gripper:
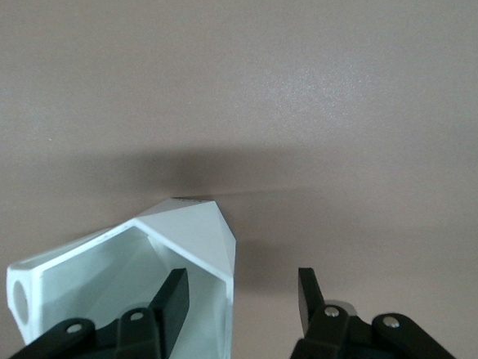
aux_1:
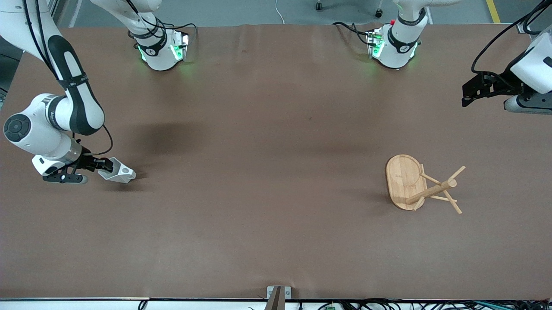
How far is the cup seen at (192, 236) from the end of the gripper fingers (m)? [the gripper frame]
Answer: The distance separating the cup seen at (192, 236) from the fingertips is 0.038m.
